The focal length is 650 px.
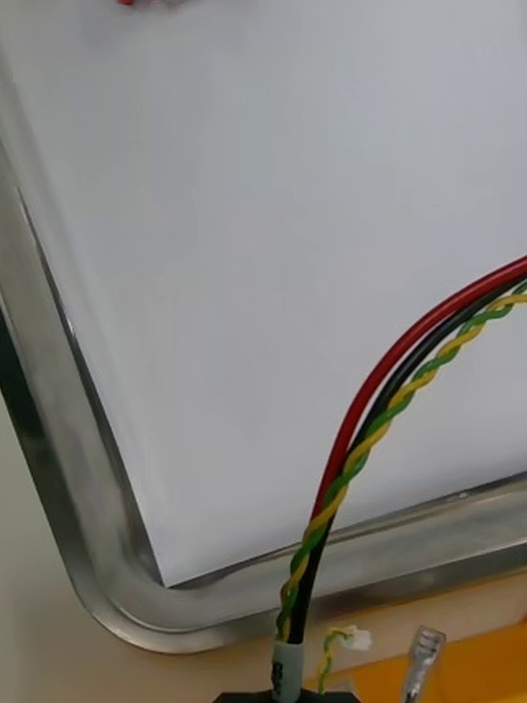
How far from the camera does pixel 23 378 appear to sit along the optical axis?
22.5 centimetres

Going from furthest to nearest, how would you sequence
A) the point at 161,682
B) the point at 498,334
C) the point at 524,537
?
the point at 161,682
the point at 498,334
the point at 524,537

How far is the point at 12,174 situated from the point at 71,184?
0.071 feet

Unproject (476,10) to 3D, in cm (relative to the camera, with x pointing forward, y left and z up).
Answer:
(22.8, -7.4, 11.8)

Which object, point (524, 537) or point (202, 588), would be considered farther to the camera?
point (202, 588)

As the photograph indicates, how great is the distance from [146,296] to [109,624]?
12.1 cm

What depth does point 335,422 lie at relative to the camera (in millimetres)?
244

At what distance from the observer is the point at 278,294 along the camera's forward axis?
0.794 feet

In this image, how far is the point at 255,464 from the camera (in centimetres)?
24.7

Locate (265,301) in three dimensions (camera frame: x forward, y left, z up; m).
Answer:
(0.243, -0.001, 0.018)

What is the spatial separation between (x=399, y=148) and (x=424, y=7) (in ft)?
0.16

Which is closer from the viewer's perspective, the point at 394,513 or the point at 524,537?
the point at 524,537

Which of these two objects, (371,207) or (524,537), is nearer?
(524,537)

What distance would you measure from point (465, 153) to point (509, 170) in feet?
0.06

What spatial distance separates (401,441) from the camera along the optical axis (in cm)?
24.2

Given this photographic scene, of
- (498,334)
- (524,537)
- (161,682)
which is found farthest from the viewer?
(161,682)

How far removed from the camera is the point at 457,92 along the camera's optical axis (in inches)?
9.09

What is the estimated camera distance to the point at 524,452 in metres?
0.24

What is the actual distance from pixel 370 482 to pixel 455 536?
37mm

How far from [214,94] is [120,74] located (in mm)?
35

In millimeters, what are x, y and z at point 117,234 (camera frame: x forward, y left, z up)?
(246, 54, 43)

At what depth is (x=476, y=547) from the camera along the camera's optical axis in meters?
0.21

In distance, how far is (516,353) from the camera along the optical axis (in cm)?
23.5
